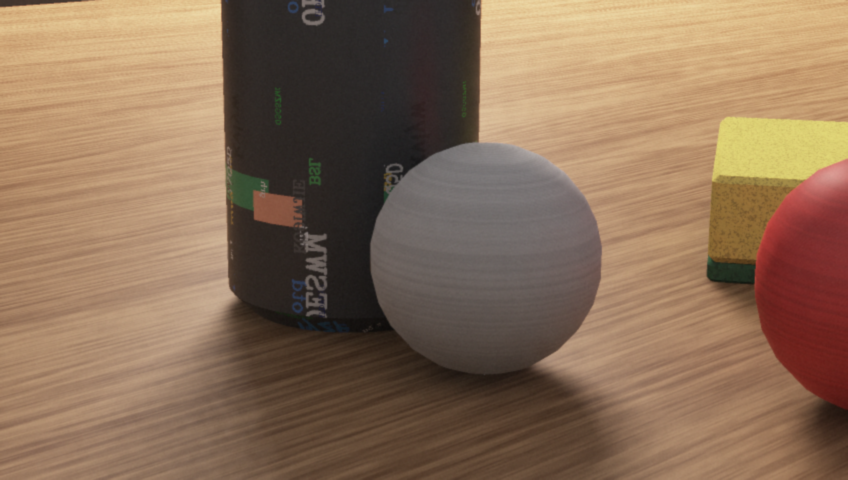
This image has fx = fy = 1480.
Q: Can I get the width of the ball? [m]
A: 0.055
Q: How far does the camera sit from the ball? [m]
A: 0.334
